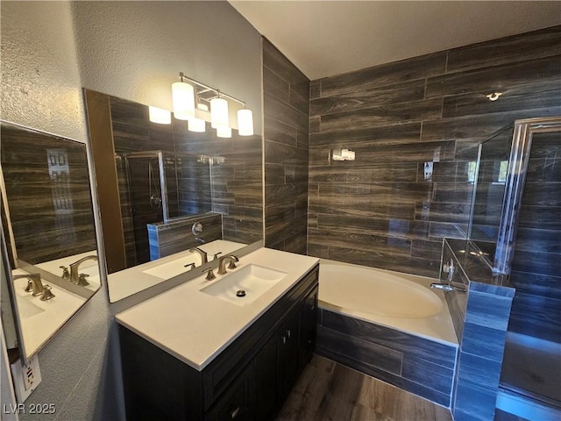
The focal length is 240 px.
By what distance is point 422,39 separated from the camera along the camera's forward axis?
1959 mm

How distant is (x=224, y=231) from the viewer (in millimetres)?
1845

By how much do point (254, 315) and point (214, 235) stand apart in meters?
0.83

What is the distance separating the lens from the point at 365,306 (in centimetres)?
238

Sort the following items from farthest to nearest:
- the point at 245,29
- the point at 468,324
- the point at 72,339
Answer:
the point at 245,29
the point at 468,324
the point at 72,339

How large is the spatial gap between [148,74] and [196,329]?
47.8 inches

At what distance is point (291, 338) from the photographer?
149cm

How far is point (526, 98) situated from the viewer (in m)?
1.90

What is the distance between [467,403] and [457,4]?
2.54 meters

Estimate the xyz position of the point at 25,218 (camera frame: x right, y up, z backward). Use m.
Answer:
(-0.71, -0.02, -0.66)

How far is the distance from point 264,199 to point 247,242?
0.39 metres

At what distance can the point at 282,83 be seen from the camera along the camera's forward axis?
2.23 metres

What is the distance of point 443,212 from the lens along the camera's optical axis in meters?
2.28

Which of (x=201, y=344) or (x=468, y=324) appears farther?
(x=468, y=324)

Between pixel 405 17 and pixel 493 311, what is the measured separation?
201 cm

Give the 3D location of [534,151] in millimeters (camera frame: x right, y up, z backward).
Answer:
(1711, 399, -1598)

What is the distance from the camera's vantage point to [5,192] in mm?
590

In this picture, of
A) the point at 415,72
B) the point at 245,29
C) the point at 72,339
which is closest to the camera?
the point at 72,339

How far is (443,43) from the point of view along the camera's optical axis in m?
2.01

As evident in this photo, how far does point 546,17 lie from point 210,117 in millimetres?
2473

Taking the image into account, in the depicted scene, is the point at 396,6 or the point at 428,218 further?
the point at 428,218

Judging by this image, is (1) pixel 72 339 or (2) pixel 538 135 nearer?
(1) pixel 72 339

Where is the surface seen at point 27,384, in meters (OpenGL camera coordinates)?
(-0.70, -0.48, -0.66)
